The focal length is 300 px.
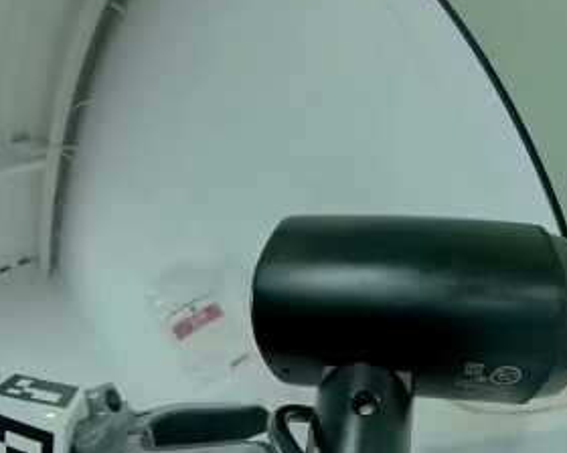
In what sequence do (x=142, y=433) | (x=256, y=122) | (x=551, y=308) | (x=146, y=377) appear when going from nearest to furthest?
1. (x=551, y=308)
2. (x=142, y=433)
3. (x=256, y=122)
4. (x=146, y=377)

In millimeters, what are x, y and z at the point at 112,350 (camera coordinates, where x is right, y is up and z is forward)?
(-1102, -693, 1760)

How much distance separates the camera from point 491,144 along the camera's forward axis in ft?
1.907

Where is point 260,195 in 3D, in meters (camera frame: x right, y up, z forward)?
(-0.075, 0.101, 1.040)

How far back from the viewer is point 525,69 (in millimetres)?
626

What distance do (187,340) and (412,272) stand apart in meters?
1.147

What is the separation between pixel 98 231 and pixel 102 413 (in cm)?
211.9

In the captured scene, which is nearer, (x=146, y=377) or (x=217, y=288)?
(x=217, y=288)

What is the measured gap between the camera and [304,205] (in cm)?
93.1

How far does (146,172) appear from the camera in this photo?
1.482 metres

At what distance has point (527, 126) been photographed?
2.083 feet

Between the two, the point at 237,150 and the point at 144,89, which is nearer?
the point at 237,150

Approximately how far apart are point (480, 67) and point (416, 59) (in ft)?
0.480

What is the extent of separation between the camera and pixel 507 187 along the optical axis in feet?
1.852

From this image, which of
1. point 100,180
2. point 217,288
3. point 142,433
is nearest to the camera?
point 142,433

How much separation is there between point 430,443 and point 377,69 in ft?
2.584

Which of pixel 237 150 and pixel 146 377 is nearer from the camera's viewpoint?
pixel 237 150

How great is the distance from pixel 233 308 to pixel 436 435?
1068 mm

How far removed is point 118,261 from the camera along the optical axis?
1.882 m

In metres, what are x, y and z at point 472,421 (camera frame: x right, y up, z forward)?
(0.188, -0.188, 0.223)

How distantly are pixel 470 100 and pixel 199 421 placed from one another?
74.5 cm

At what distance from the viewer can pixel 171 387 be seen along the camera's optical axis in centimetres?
134.3

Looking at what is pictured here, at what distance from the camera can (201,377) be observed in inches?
43.37
